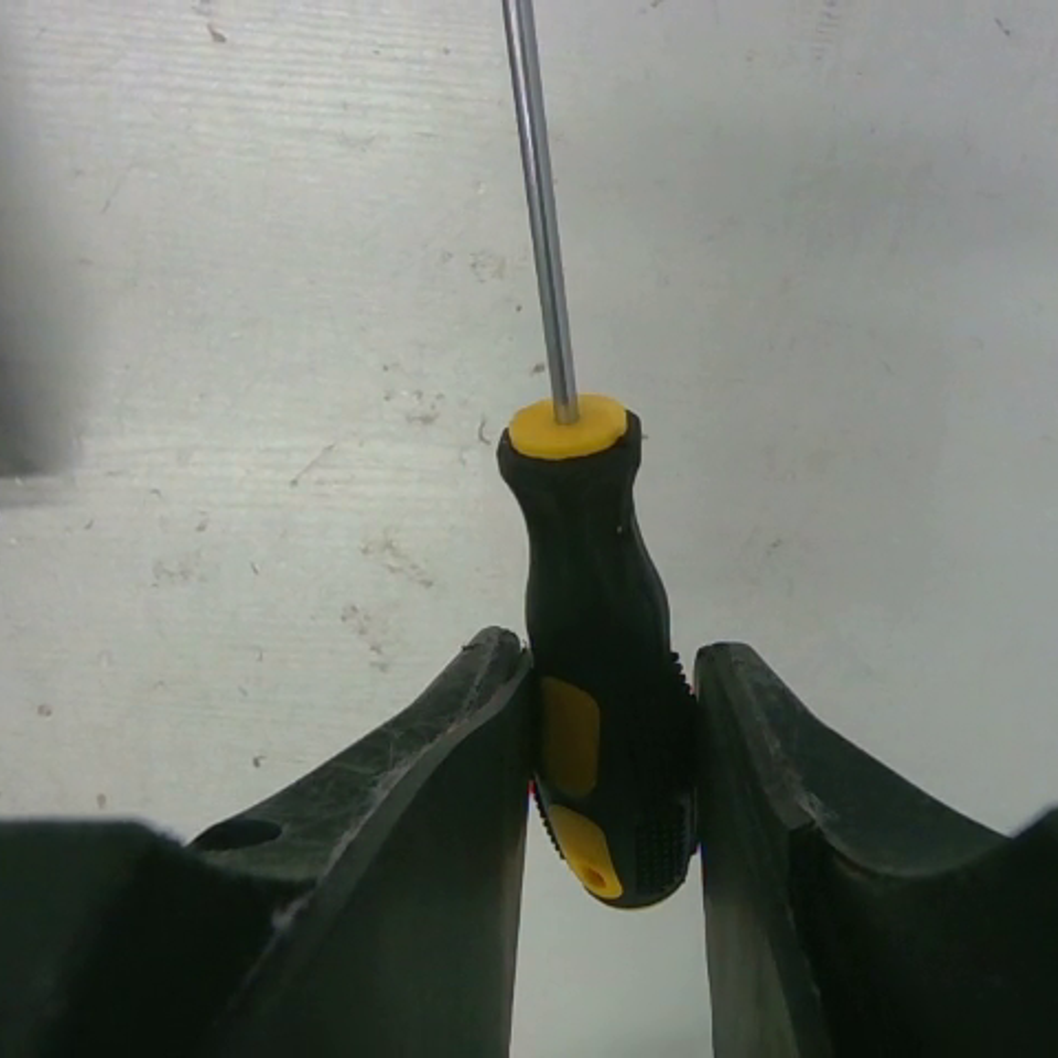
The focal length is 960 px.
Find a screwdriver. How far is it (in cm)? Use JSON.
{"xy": [611, 783], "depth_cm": 13.3}
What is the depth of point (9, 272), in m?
0.29
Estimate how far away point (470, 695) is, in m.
0.11
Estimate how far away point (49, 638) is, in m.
0.34
